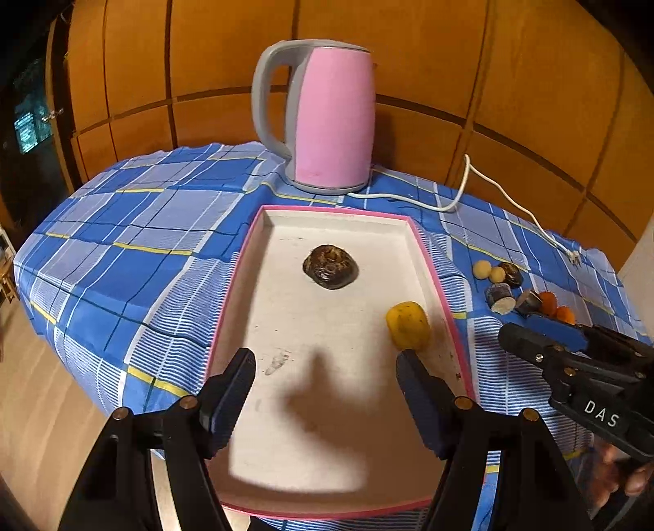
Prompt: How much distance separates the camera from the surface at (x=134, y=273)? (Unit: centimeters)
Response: 24.5

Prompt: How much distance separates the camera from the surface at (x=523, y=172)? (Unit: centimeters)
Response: 40.0

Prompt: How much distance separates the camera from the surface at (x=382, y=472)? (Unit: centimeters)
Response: 13.7

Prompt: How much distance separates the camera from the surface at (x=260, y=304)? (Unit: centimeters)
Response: 22.9

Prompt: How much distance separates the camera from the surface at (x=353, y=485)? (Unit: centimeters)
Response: 13.0

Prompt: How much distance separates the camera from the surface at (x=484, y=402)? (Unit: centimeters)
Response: 17.3

